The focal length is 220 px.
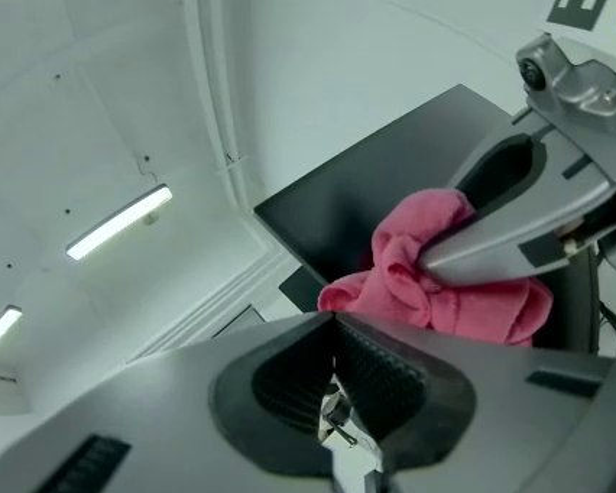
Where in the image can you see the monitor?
(352, 198)

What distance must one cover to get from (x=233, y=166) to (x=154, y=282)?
199.0 cm

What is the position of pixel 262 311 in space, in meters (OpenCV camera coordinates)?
(-0.663, 0.957, 3.185)

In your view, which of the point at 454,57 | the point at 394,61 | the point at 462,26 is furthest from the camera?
the point at 394,61

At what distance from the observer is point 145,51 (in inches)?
43.63

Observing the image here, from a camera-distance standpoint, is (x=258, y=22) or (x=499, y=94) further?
(x=258, y=22)

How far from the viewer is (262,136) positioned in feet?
6.71

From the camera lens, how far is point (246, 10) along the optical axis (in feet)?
3.34

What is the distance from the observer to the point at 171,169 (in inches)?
87.36

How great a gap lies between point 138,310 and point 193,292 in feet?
2.86

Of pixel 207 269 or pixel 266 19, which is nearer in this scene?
pixel 266 19

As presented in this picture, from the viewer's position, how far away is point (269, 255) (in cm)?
294.3

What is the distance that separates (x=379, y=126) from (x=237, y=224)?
251.3cm

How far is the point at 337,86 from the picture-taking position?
3.428ft

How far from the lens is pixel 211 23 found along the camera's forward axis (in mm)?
919

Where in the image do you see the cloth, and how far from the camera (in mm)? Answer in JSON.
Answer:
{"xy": [437, 289], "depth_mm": 106}

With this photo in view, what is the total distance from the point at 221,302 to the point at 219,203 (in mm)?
1411

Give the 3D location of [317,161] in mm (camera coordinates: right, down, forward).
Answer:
(72, -695, 1684)

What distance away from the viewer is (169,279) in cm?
278.3
